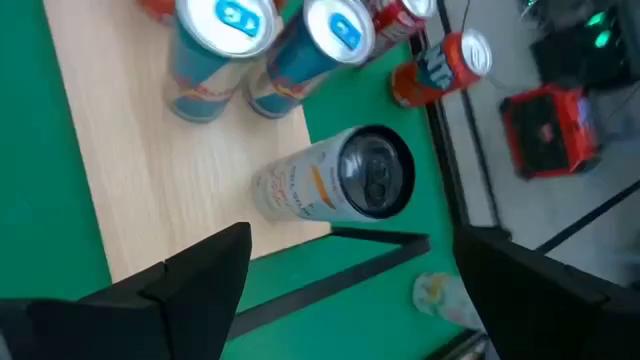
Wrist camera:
Input: Tap the blue can @ <325, 39> on its side farthest from the red Coke can @ <454, 63>. Does it scoot left or right as the camera sees it?
Output: Right.
Input: If the robot finishes with the red Coke can @ <454, 63> and moves on to the blue can @ <325, 39>, is its sideways motion in the image to the right or left?
Output: Left.
